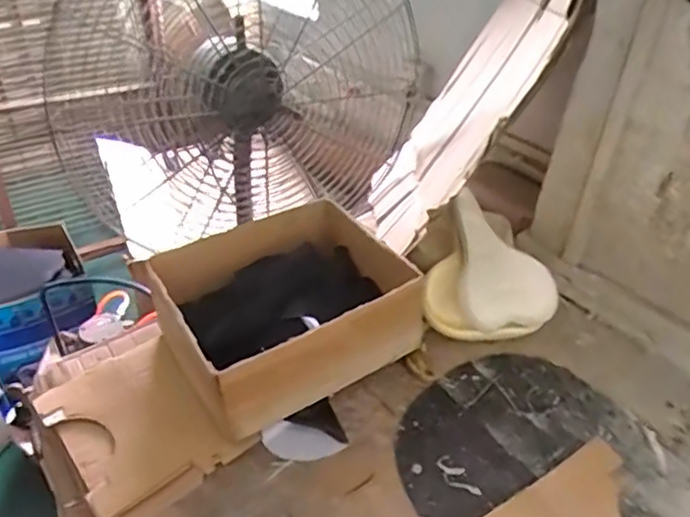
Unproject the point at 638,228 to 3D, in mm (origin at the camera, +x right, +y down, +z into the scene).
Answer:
(461, -46, 980)

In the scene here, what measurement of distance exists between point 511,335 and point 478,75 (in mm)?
499

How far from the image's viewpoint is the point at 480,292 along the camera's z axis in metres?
0.98

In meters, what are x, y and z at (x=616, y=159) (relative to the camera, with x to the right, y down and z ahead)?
(0.421, -0.153, 0.965)

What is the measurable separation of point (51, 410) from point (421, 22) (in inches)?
45.99

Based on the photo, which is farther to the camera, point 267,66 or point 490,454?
point 267,66

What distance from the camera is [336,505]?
30.62 inches

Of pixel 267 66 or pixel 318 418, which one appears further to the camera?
pixel 267 66

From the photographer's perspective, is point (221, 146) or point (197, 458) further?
point (221, 146)

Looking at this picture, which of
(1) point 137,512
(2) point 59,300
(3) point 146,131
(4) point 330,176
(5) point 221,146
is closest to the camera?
(1) point 137,512

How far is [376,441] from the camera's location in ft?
2.78

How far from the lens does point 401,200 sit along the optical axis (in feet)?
3.99

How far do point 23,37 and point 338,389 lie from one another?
5.155 ft

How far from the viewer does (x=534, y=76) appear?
0.83 meters

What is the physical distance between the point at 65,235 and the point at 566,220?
72.05 inches

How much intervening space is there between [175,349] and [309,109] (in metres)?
0.52

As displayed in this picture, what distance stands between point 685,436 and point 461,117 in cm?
63.3

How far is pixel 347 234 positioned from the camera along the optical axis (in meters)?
1.03

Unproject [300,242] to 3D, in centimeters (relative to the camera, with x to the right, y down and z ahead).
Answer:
(-7.3, -2.6, 103.3)

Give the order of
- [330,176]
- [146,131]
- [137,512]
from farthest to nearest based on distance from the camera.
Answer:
1. [330,176]
2. [146,131]
3. [137,512]

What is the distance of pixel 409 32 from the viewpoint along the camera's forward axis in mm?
1195

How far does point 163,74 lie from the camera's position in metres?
1.08

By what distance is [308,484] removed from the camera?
2.608 ft
